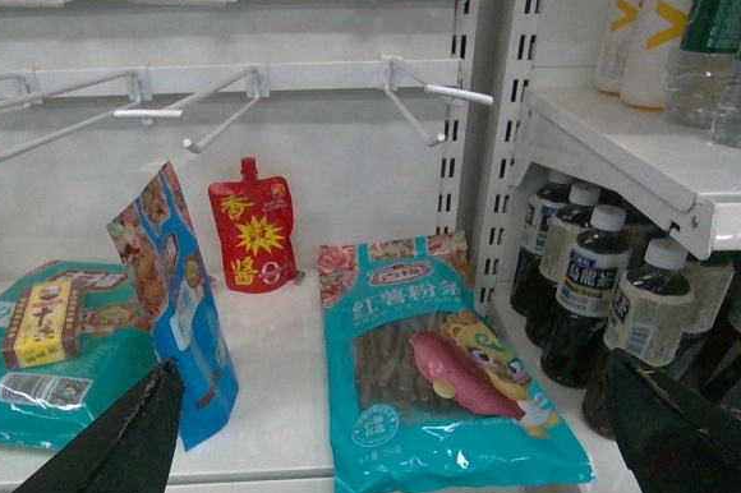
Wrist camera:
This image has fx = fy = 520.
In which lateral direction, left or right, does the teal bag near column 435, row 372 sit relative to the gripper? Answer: Easy: right.
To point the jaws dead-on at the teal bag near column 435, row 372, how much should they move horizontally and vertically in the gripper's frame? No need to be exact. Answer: The gripper should go 8 centimeters to the right and 25 centimeters down.
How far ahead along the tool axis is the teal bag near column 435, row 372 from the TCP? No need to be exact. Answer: Still 28 centimeters.
